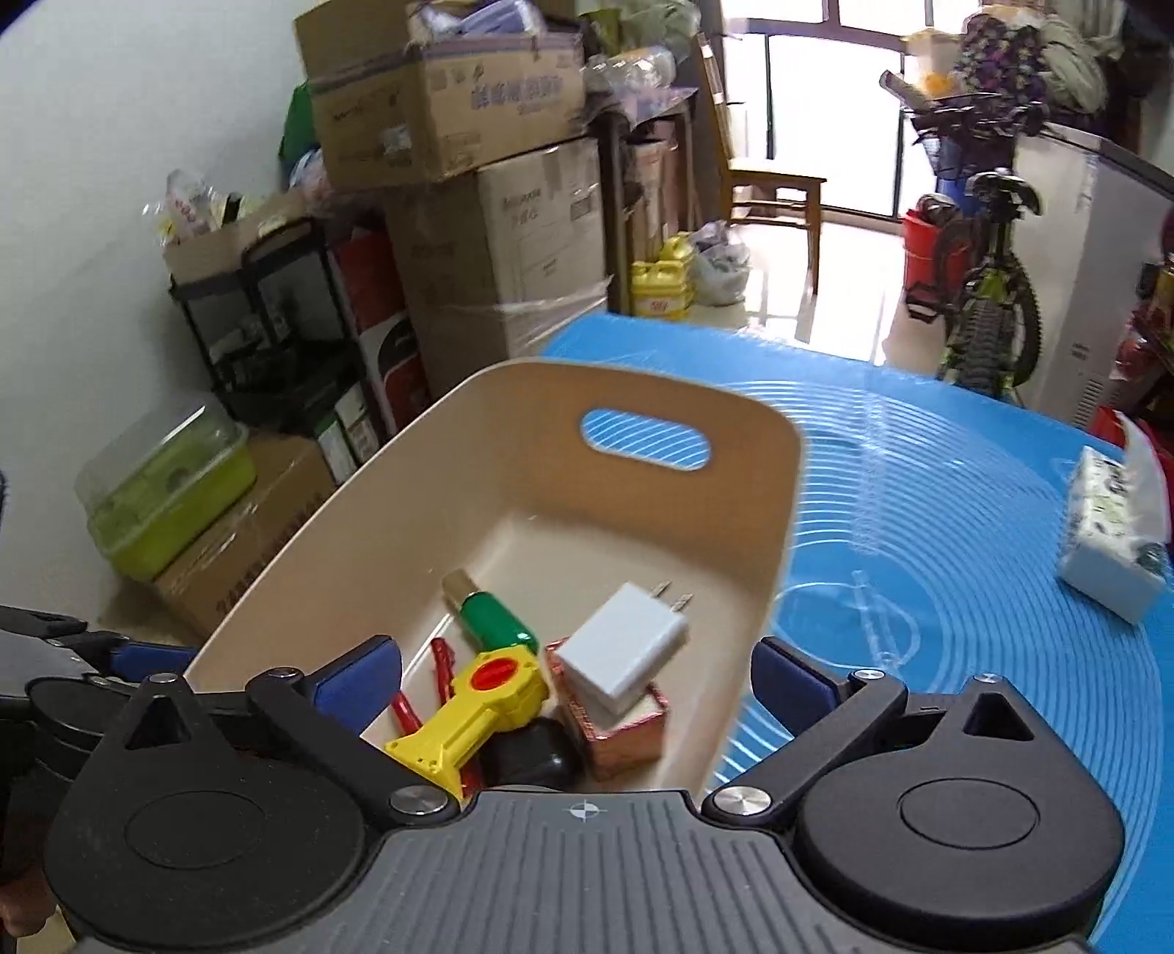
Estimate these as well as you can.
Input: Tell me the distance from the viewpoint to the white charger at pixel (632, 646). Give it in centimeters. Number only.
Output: 21.5
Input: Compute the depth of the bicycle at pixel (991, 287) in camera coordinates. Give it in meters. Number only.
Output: 0.693
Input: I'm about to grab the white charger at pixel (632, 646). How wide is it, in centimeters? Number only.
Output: 4.9
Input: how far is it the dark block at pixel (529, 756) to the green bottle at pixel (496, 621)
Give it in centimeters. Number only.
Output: 8.4
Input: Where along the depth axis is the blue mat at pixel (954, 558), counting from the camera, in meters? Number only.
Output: 0.324
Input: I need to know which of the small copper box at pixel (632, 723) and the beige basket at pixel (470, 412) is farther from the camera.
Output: beige basket
